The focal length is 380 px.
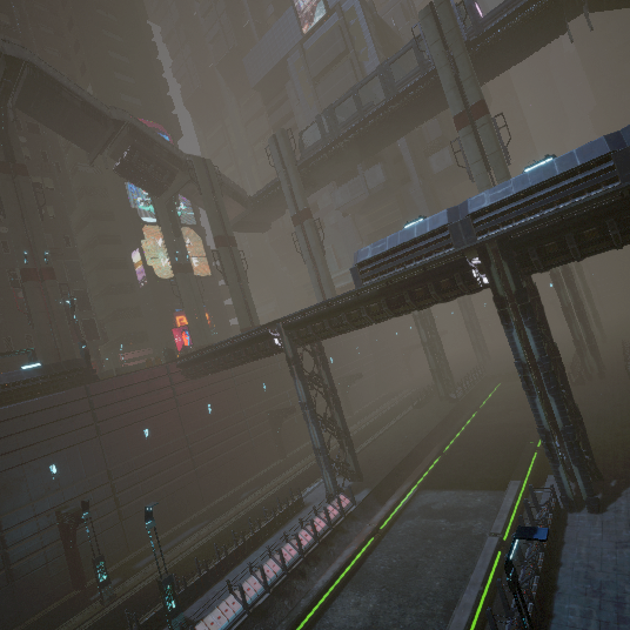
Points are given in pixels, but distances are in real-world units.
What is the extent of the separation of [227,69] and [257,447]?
2755 inches

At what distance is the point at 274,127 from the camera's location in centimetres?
5972

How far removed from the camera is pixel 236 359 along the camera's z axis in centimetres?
2782

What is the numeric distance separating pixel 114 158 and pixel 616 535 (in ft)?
145

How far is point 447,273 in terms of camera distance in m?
17.1

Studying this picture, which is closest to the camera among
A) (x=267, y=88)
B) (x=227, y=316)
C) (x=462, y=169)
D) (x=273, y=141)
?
(x=273, y=141)

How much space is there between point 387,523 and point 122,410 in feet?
66.1

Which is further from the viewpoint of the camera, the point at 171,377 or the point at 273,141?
the point at 273,141

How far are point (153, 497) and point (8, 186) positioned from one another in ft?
88.1

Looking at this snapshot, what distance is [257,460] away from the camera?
35.9 m

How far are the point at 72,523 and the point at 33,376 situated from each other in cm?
974

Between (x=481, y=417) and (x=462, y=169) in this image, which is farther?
(x=462, y=169)

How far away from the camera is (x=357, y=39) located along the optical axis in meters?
44.8

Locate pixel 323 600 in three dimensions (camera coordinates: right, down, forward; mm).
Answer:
(428, 12615, 16778)

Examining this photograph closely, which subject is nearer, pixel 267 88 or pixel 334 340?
pixel 334 340

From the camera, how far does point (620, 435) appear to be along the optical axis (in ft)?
67.3

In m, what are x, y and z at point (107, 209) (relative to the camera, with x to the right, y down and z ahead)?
(-24.60, -12.56, 45.87)

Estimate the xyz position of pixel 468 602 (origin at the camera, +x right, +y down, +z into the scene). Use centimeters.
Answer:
(551, 1027, 1331)

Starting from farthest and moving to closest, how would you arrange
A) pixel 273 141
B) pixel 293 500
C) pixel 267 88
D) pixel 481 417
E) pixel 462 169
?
1. pixel 267 88
2. pixel 462 169
3. pixel 273 141
4. pixel 481 417
5. pixel 293 500

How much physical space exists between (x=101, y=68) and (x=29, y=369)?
40123mm

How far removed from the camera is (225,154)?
78482 mm

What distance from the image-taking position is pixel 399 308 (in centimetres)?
1915

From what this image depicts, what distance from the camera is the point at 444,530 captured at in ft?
62.8
